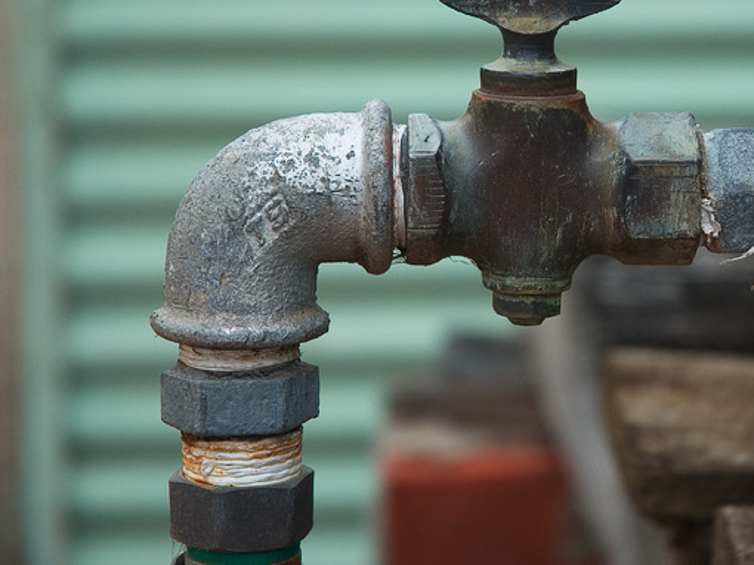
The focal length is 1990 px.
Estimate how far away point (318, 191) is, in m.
0.44
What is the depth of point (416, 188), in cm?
44.1
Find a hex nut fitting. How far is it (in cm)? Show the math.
Location: (240, 400)
Edges: (161, 403), (318, 397)
Span in pixels = sqrt((318 - 161)^2 + (403 - 397)^2) = 157 px
Real span: about 3.5 cm
Distance from the camera = focal length * real span / span in pixels = 1990 * 3.5 / 157 = 44.4 cm
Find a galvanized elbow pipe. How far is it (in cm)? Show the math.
Location: (278, 228)
Edges: (172, 337), (388, 107)
Span in pixels = sqrt((388 - 172)^2 + (337 - 107)^2) = 316 px
Real span: about 7.0 cm
Distance from the camera = focal length * real span / span in pixels = 1990 * 7.0 / 316 = 44.1 cm
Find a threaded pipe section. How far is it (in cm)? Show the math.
Location: (241, 459)
Edges: (182, 462), (299, 457)
Span in pixels = sqrt((299 - 182)^2 + (462 - 457)^2) = 117 px
Real span: about 2.7 cm
Distance from the camera = focal length * real span / span in pixels = 1990 * 2.7 / 117 = 45.9 cm
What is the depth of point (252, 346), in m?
0.44
